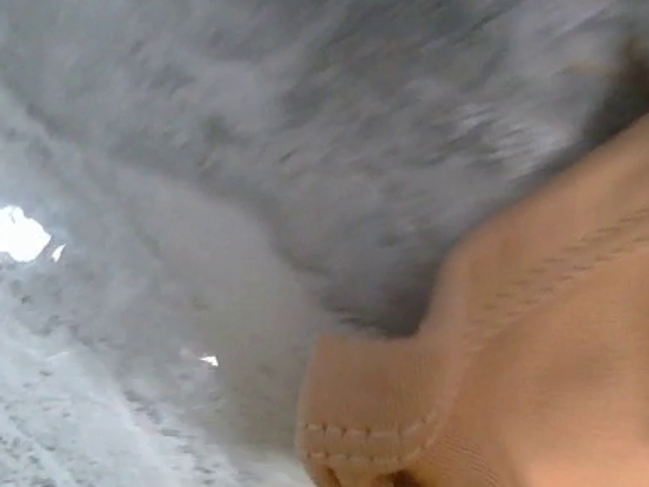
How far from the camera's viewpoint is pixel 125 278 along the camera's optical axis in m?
0.09

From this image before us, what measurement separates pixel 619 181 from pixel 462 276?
22 millimetres

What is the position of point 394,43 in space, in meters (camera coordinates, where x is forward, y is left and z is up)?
(0.074, -0.008, 0.022)

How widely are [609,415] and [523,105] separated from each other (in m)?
0.05

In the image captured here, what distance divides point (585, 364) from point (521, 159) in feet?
0.10

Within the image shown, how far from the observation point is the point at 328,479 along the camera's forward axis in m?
0.08

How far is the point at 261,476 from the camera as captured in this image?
0.322ft

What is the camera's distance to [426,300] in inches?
3.41

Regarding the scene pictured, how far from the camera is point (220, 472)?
9.8 cm

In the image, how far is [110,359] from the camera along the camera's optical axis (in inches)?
3.51

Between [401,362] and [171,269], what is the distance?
0.03 meters

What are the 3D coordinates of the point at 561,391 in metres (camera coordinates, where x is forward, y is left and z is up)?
(0.092, -0.034, -0.021)

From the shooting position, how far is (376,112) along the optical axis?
0.08m

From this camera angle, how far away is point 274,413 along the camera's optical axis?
94 millimetres

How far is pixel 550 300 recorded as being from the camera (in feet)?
0.28

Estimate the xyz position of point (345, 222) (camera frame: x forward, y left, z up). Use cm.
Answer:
(8.2, -0.3, 0.3)

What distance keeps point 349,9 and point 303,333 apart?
41 mm

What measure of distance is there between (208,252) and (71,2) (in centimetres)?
3.1
